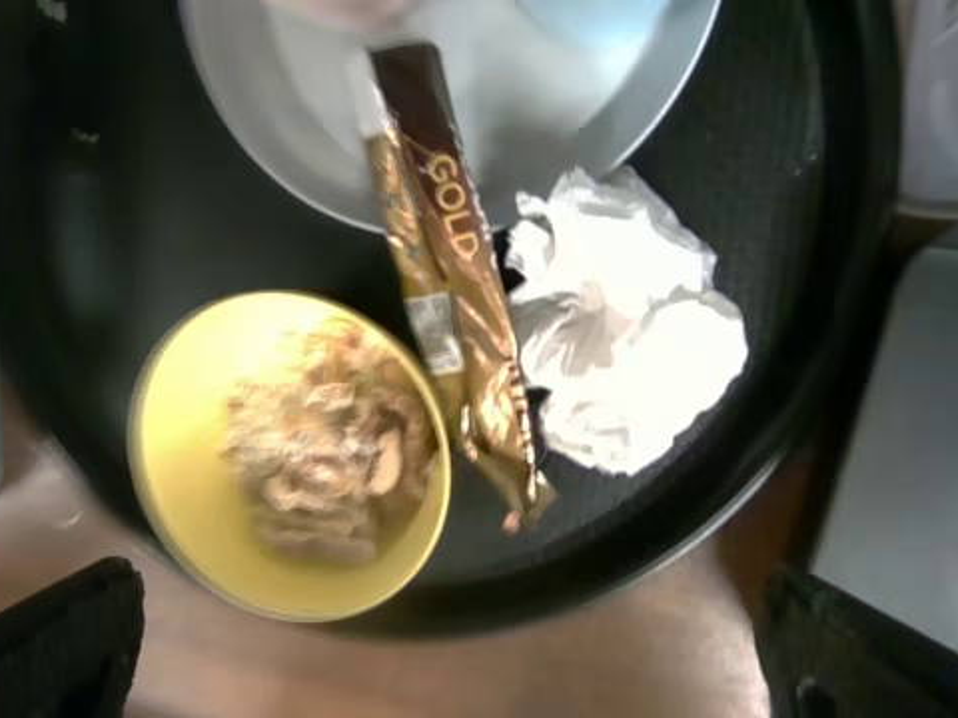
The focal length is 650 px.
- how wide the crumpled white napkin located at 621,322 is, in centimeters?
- Roughly 6.5 centimeters
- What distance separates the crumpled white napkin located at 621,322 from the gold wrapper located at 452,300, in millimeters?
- Roughly 57 millimeters
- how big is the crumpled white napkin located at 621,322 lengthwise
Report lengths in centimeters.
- Roughly 9.1 centimeters
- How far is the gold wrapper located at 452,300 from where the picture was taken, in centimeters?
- Roughly 22.0 centimeters
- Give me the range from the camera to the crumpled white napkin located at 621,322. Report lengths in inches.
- Roughly 7.9 inches
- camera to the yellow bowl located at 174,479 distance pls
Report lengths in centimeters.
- Roughly 25.7 centimeters
